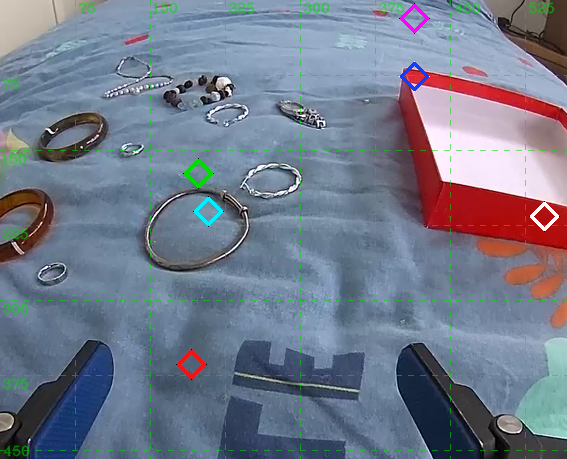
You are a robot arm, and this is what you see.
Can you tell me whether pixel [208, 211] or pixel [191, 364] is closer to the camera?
Checking pixel [208, 211] against pixel [191, 364], the one with less depth is pixel [191, 364].
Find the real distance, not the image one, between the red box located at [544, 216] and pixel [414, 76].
The estimated distance from pixel [414, 76] to the red box located at [544, 216] is 0.21 m.
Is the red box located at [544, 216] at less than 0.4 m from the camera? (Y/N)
Y.
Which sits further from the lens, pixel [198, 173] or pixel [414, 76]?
Between pixel [198, 173] and pixel [414, 76], the one that lies farther from the camera is pixel [414, 76].
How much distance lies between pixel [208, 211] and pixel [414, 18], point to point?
The real-world distance between pixel [208, 211] and pixel [414, 18] is approximately 0.81 m.
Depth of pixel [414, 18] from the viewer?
From the lens, pixel [414, 18] is about 0.76 m away.
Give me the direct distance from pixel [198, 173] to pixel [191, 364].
The 3D distance between pixel [198, 173] and pixel [191, 364] comes to 0.15 m.
